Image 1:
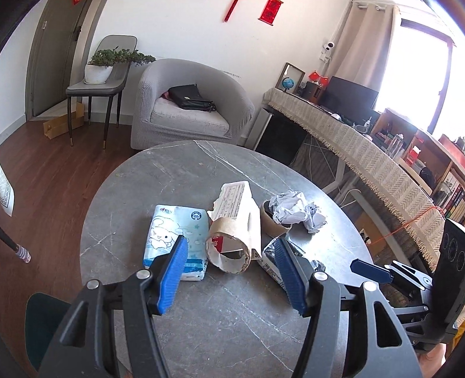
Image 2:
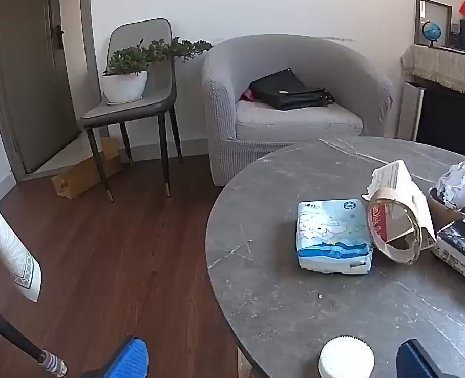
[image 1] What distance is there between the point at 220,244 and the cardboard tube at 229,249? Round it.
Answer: 1 centimeter.
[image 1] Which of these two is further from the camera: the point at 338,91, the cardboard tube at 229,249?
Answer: The point at 338,91.
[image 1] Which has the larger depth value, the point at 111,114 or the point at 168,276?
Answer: The point at 111,114.
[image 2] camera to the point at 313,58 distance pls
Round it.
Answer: 140 centimeters.
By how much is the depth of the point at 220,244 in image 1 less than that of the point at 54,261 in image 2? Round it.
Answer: 93 centimeters.
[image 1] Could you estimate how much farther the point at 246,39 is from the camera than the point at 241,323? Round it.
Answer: 104 centimeters.
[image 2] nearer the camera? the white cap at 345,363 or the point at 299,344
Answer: The white cap at 345,363.
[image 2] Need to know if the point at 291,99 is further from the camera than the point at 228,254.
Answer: Yes.
